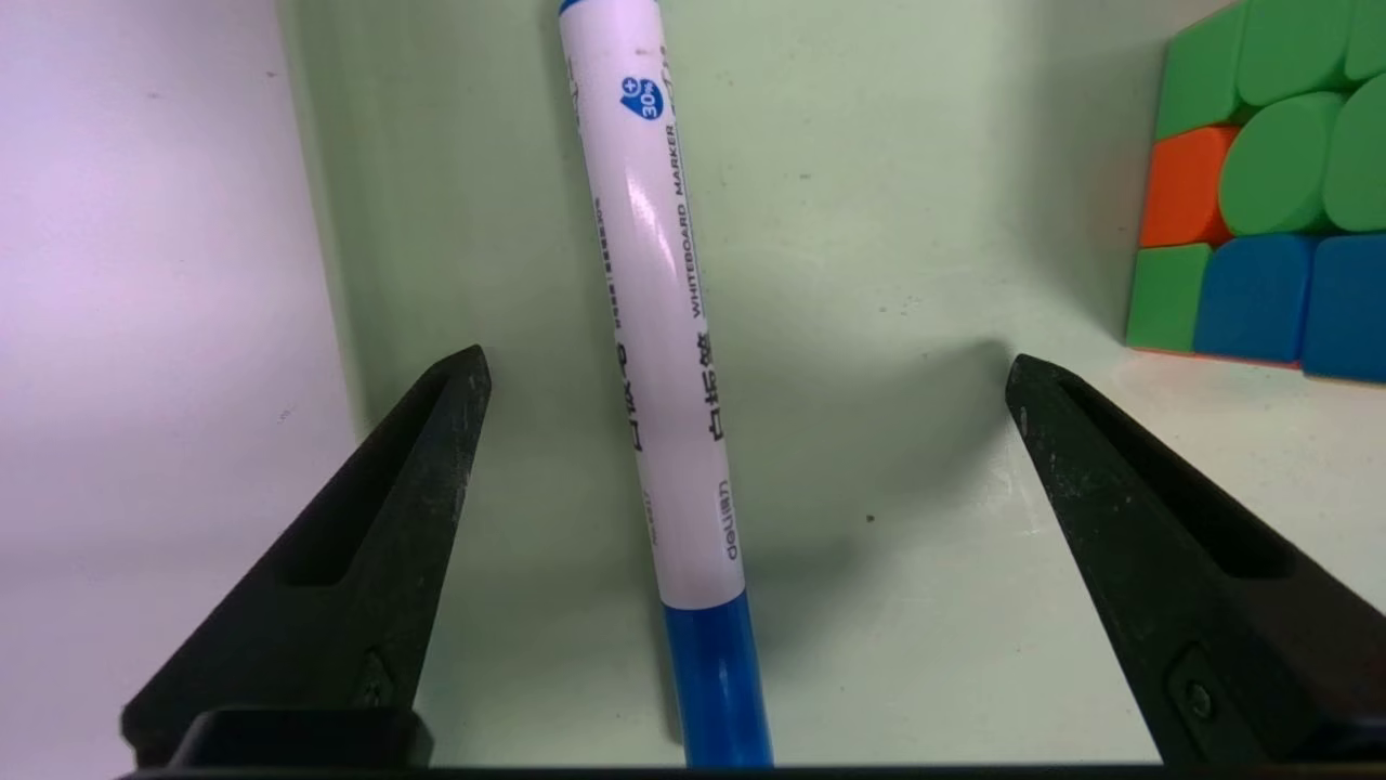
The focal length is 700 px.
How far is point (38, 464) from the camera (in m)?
0.133
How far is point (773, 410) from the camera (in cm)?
13.2
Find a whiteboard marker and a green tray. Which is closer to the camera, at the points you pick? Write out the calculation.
Whiteboard marker: at (650, 272), depth ≈ 11.2 cm
Green tray: at (866, 650), depth ≈ 13.8 cm
Comparison: 11.2 < 13.8
Answer: whiteboard marker
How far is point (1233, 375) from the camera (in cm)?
13.2
